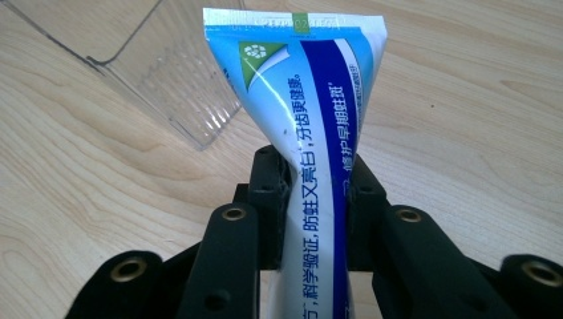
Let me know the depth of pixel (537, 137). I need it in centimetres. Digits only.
18.6
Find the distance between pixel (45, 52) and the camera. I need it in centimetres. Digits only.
29.4
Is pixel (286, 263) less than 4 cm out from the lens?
no
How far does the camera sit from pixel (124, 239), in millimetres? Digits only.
204
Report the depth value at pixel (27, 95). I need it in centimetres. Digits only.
27.5
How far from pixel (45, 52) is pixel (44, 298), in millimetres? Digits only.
239
